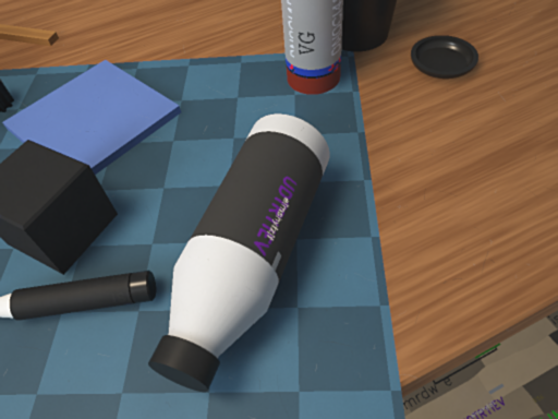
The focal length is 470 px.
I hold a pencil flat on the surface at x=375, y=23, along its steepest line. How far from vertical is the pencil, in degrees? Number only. 7
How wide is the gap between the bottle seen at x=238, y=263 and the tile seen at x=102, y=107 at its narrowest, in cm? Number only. 9
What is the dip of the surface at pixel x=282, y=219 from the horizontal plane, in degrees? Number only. 52
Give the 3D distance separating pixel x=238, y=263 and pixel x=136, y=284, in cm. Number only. 7
